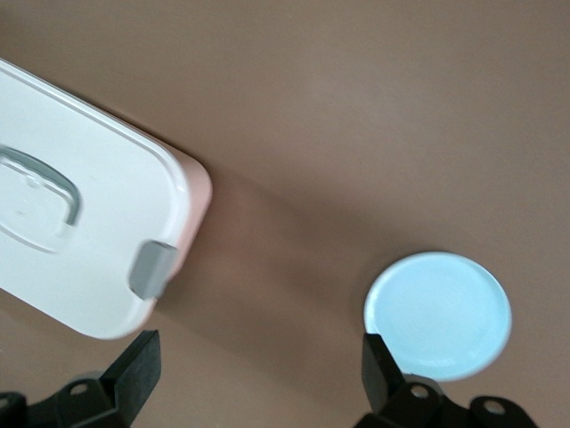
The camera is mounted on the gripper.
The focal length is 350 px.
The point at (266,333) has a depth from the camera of 53 cm.
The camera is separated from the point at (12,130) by 35 cm.
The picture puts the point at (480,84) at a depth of 42 cm.
